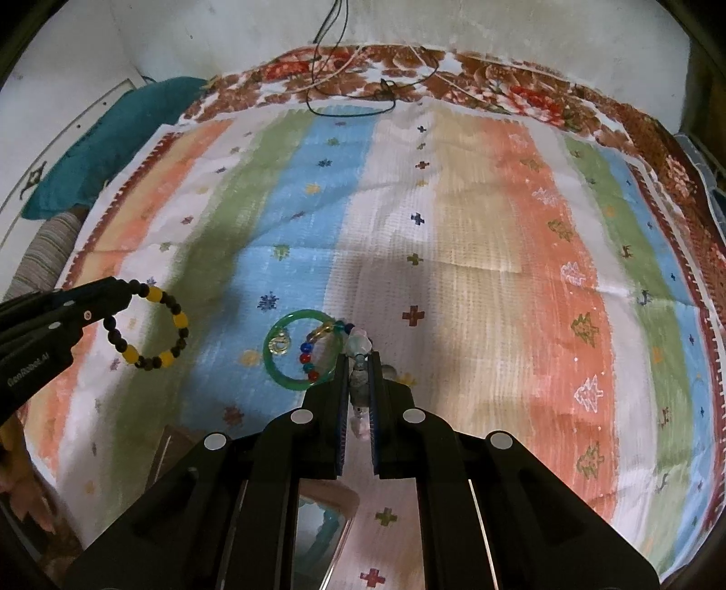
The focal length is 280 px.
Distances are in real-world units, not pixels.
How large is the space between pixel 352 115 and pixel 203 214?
32.7cm

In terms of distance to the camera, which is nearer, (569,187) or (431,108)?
(569,187)

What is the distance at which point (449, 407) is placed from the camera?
202mm

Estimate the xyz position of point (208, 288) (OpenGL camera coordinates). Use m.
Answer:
(-0.174, 0.009, -0.282)

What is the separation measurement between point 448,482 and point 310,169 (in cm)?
40.2

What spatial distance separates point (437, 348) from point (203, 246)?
30.2 centimetres

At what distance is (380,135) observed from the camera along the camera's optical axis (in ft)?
1.33

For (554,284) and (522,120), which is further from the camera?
(522,120)

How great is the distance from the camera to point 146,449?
184 mm

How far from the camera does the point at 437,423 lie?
7.4cm

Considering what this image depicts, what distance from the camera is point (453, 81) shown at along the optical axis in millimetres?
496

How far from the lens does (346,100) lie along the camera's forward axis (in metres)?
0.50

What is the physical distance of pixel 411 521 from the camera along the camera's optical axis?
6.20 inches

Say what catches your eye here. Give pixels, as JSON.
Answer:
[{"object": "clear container", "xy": [322, 527]}]

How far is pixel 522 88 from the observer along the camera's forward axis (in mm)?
466

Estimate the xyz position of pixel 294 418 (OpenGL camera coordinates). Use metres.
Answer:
(-0.021, -0.037, -0.077)

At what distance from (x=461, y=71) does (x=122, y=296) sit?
78.7cm

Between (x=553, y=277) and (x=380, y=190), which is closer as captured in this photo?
(x=553, y=277)
